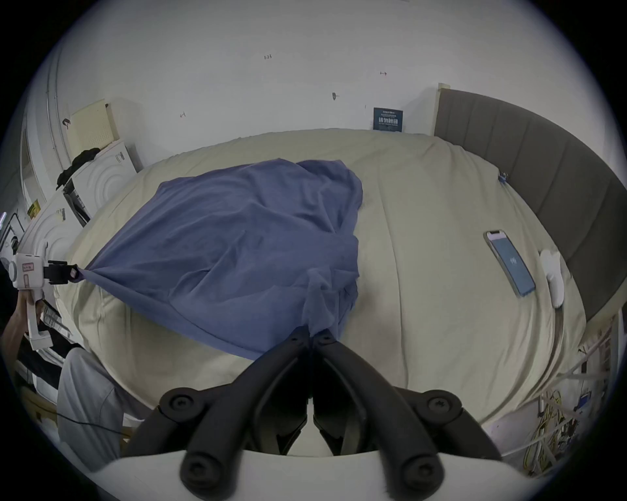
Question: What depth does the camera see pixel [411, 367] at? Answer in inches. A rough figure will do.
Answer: 6 inches

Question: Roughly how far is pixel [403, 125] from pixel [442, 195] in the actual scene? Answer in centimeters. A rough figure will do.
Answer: 83 centimeters

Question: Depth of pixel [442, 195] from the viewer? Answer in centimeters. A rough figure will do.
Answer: 33 centimeters

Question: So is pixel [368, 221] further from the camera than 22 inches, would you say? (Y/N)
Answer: N

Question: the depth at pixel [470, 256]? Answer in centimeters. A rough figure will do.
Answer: 23 centimeters

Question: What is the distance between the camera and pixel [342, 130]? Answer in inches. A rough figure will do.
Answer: 31 inches

